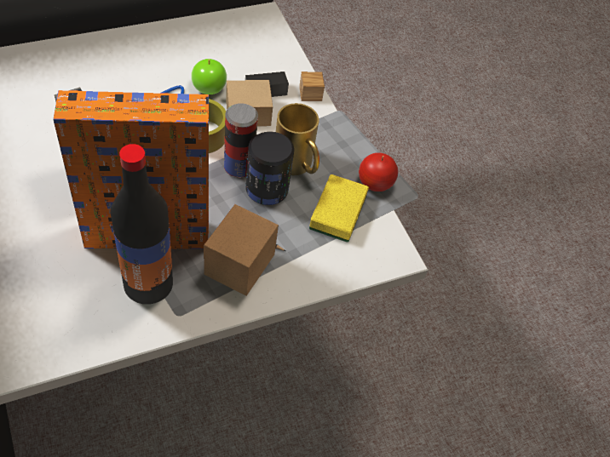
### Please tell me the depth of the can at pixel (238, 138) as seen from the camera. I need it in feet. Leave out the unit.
3.9

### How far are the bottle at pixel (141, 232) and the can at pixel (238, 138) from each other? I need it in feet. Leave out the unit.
1.0

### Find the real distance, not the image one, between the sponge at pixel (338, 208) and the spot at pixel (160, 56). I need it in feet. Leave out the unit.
1.6

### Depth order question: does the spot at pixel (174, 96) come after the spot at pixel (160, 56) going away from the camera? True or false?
false

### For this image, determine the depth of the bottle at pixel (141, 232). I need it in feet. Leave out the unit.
3.2

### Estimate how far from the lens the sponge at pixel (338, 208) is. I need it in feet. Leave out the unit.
4.0

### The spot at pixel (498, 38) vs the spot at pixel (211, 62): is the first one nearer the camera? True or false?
false

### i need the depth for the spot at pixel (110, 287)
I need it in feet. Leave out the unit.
3.7

